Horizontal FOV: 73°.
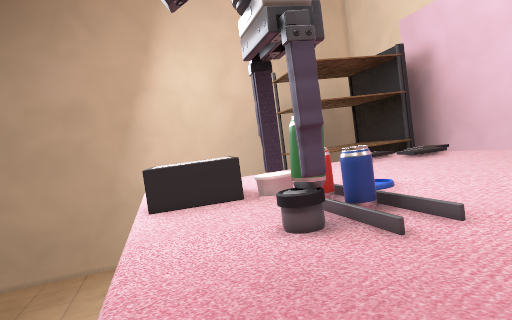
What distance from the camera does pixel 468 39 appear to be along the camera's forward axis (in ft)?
7.058

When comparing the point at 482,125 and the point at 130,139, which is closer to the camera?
the point at 482,125

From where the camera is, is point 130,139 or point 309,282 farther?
point 130,139

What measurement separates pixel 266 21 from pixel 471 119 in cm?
239.8

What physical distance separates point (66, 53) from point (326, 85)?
2329 mm

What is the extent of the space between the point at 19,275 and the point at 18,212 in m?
0.497

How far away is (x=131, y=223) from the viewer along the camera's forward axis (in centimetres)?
292.8

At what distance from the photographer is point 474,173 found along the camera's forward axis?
0.884 metres

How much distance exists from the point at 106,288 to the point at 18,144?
1.328 m

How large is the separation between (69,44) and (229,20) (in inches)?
53.67

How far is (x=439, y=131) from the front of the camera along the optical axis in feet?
8.111

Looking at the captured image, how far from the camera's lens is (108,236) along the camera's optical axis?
2879 millimetres

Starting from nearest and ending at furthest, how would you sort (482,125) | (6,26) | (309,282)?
(309,282) → (482,125) → (6,26)

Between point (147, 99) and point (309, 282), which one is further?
point (147, 99)

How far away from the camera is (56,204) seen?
2.770 meters

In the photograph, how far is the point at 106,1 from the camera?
2859 millimetres

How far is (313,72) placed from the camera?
0.248m

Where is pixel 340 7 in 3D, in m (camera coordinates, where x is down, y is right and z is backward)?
(-1.533, 0.850, -3.452)

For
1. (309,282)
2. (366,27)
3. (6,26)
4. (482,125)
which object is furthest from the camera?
(366,27)

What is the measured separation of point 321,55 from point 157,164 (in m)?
1.895

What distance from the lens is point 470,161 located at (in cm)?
112.4

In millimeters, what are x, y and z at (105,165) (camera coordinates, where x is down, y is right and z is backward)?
(46, -1257, -2868)

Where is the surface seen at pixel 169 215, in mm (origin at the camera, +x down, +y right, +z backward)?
(140, -218, -865)
